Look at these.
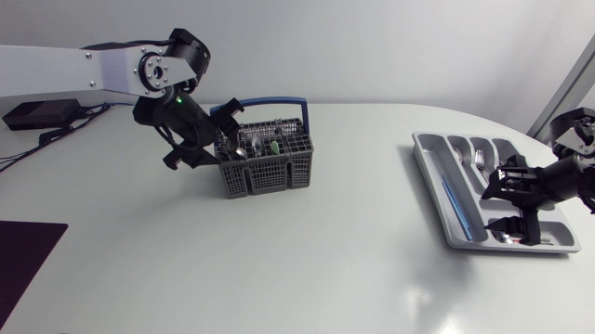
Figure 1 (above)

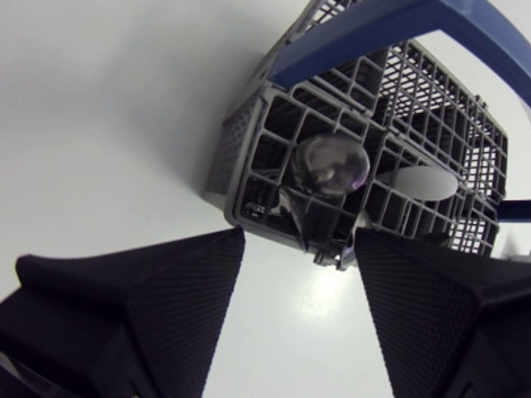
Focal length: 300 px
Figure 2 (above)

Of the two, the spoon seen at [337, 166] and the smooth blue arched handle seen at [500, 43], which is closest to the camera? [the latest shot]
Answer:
That's the smooth blue arched handle.
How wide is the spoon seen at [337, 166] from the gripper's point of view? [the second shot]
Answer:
Probably around 3.3 centimeters.
